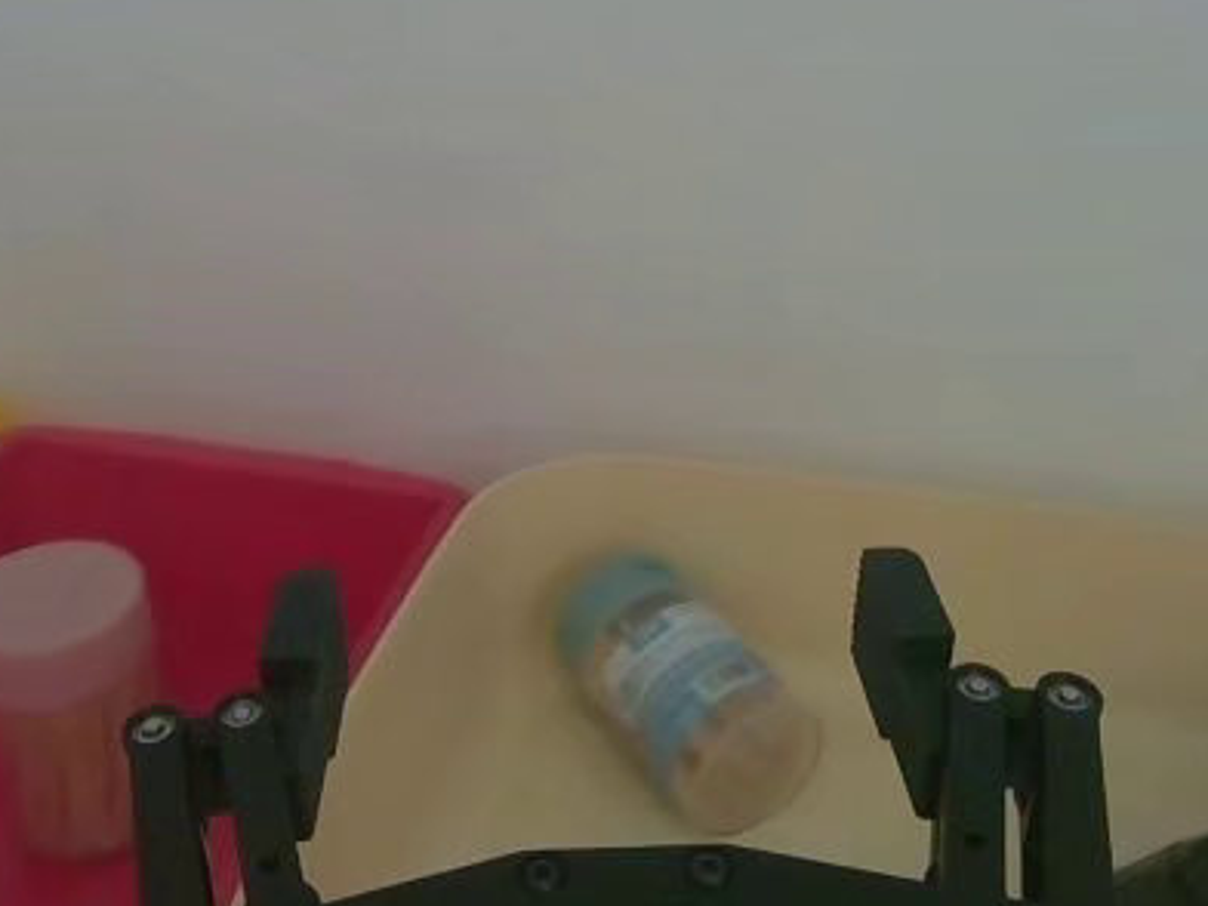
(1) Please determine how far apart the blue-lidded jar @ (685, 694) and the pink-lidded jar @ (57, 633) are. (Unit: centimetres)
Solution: It comes to 18 cm.
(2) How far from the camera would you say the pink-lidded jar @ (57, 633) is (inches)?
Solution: Its depth is about 12 in.
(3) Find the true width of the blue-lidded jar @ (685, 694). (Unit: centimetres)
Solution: Somewhere near 5 cm.
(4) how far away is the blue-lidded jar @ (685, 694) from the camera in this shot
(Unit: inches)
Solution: About 14 in from the camera.
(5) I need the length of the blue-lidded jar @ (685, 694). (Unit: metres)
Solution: 0.10 m.
